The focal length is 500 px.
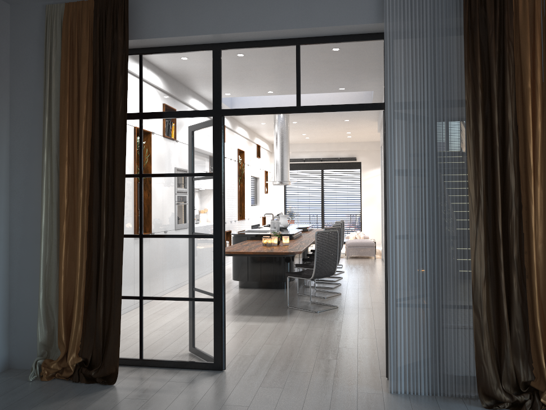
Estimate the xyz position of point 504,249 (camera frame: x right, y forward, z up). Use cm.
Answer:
(159, 345, -30)

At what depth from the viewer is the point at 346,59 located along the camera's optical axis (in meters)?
3.94

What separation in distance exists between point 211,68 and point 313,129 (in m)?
9.42

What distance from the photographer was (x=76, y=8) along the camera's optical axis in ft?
13.3

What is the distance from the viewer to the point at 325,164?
16604 mm

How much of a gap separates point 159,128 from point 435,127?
7.32 feet

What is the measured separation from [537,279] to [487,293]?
36 centimetres

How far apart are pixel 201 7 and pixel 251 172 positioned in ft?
32.3

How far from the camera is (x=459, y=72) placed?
140 inches

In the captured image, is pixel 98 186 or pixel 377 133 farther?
pixel 377 133

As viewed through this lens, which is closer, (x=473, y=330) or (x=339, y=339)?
(x=473, y=330)

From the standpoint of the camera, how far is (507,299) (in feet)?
11.3

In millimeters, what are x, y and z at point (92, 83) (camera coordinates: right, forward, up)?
(-1470, 4023, 985)

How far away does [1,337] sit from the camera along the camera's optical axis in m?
4.14

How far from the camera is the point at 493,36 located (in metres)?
3.42

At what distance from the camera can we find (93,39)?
4.01 m

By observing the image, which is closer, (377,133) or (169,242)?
(169,242)

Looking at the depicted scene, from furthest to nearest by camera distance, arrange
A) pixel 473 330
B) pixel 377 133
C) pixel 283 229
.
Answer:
1. pixel 377 133
2. pixel 283 229
3. pixel 473 330

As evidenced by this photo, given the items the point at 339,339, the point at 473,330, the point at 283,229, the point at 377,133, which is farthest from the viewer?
the point at 377,133

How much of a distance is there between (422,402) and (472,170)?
1.63 metres

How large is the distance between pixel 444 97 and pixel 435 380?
2021 mm

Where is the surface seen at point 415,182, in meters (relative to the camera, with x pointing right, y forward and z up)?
(1.03, 3.59, 0.16)

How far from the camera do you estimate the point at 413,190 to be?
3620 mm
